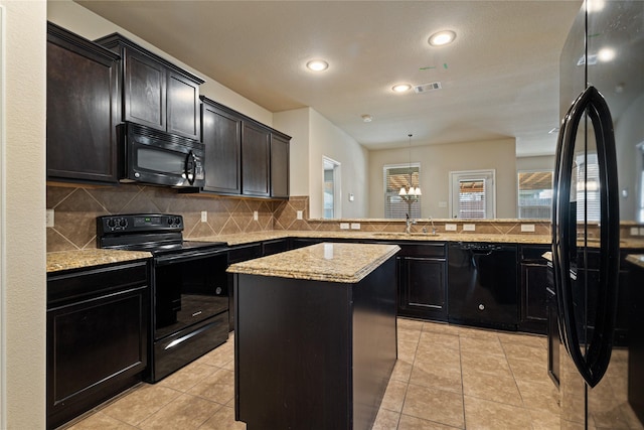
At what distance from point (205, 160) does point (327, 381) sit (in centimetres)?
233

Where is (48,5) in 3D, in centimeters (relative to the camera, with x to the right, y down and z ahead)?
(-178, -137, 200)

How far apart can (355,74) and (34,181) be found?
2.85 meters

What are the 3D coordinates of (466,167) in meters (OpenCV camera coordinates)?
(3.06, -1.00, 6.47)

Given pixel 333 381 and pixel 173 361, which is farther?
pixel 173 361

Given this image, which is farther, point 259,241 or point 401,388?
point 259,241

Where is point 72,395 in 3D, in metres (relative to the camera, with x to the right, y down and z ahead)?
(-1.32, 0.95, 1.62)

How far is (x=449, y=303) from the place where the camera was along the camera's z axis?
313cm

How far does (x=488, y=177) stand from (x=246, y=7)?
5.79 meters

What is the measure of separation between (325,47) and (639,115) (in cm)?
255

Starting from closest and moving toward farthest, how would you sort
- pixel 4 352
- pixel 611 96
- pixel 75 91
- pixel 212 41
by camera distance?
pixel 611 96, pixel 4 352, pixel 75 91, pixel 212 41

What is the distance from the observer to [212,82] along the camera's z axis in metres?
3.41

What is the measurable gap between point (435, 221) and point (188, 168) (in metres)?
2.87

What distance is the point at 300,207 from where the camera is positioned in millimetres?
4363

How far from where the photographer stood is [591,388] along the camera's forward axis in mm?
838

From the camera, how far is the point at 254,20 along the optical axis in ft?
7.70

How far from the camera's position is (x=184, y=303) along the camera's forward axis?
2254 mm

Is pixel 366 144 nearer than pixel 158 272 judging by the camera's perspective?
No

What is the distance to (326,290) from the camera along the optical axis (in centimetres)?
128

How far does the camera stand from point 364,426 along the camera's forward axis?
1.44m

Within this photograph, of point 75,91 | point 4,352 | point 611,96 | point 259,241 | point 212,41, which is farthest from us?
point 259,241

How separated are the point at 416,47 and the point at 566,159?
2308mm

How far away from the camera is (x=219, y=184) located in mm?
3080
